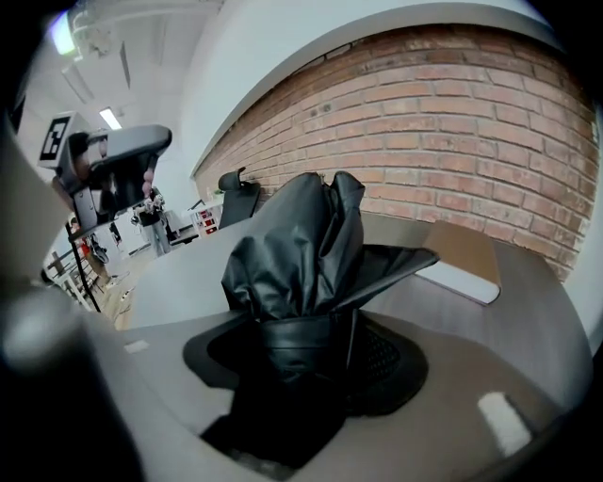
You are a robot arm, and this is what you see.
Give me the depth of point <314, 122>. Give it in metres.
0.519
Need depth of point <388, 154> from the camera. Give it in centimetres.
39.4
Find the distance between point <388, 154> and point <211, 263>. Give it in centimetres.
64.1
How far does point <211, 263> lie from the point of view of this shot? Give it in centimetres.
34.2
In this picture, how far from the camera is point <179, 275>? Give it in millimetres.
302
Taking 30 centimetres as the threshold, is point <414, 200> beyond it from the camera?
Yes
